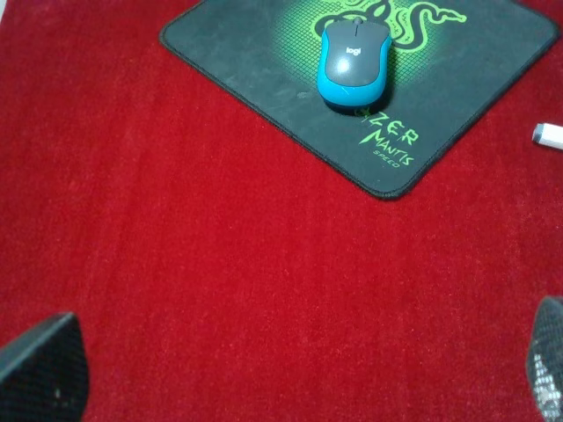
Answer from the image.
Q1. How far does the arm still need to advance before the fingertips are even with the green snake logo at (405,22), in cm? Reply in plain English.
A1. The remaining forward travel before the fingers are even with the green snake logo at (405,22) is 41.1 cm.

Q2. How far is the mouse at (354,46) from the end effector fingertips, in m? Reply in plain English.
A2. The distance separating the mouse at (354,46) from the fingertips is 0.344 m.

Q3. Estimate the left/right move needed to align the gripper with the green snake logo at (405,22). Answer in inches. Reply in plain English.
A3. The off-center distance of the green snake logo at (405,22) from the gripper centerline is 4.2 in right.

